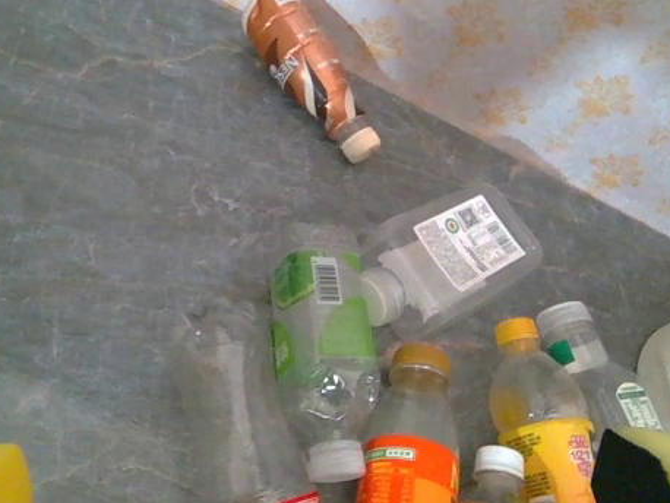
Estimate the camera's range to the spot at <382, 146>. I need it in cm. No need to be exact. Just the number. 54
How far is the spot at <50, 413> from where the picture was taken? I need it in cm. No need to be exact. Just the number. 31
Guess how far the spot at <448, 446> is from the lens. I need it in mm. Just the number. 342
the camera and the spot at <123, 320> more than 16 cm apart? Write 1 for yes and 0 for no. 1
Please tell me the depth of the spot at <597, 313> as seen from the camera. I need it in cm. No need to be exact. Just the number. 54
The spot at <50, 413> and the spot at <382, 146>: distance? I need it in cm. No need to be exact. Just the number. 36
